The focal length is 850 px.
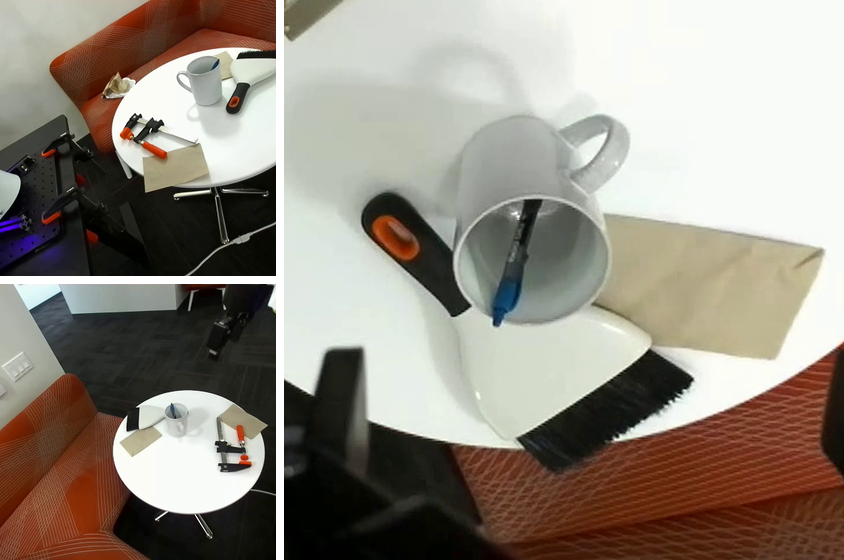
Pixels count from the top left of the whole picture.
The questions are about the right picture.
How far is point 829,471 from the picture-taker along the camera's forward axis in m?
1.236

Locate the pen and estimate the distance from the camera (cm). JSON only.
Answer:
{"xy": [516, 270], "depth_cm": 50.1}

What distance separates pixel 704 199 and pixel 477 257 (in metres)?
0.193

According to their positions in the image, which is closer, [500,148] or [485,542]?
[485,542]

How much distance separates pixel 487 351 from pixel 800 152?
263 millimetres

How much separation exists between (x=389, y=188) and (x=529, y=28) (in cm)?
14.3

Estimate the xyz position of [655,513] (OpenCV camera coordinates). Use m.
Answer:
(0.127, 0.335, 1.253)

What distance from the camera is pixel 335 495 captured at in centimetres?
10.5

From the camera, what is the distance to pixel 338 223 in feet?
1.950

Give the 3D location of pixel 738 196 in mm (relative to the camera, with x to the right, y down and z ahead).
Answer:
(121, -59, 631)

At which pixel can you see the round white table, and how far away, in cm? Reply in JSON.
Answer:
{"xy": [786, 37], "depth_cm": 57.2}

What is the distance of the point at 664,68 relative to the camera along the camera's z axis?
1.866ft

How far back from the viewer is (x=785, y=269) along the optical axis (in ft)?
2.207

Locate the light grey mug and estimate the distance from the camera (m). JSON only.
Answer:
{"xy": [503, 167], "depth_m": 0.501}

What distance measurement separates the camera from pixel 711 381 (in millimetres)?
729

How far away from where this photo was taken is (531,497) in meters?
1.209

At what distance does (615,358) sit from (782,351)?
0.140m

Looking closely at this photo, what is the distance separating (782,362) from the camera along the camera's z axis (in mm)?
725

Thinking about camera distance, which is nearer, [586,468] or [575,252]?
[575,252]

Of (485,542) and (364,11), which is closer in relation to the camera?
(485,542)
